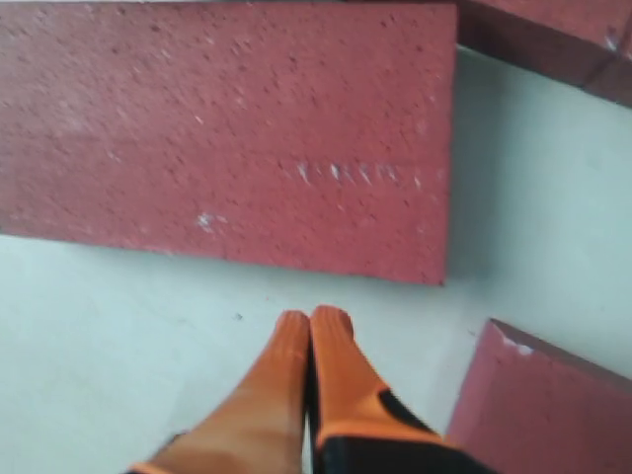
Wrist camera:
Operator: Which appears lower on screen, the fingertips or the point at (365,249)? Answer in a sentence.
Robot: The fingertips are lower in the photo.
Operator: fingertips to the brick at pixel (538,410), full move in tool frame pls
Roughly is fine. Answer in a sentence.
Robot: Expressed in the hand's own frame, the displacement to the brick at pixel (538,410) is 91 millimeters to the right, 70 millimeters down and 56 millimeters forward.
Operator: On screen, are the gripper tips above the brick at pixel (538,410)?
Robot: Yes.
